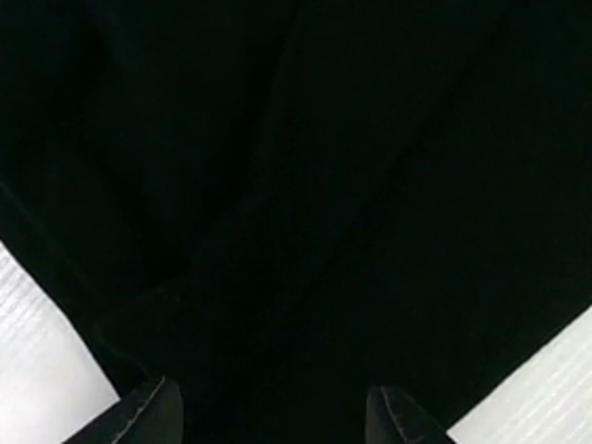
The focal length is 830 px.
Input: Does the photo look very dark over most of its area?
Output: Yes, most of the photo is very dark.
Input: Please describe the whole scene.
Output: A black piece of fabric with faint folds fills most of the view. It lies on a whitish surface with fine streaks, which shows at the lower left and lower right. The dark tips of a gripper reach in from the bottom edge.
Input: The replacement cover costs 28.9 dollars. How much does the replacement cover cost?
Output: The replacement cover costs 28.9 dollars.
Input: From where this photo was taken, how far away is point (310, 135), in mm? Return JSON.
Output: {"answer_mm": 225}
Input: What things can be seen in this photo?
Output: A black cloth, a pale surface under it, and two dark gripper tips are in view.
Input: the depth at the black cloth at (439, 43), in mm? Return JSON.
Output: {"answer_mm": 226}
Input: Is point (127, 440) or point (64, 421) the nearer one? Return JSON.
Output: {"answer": "point (127, 440)"}
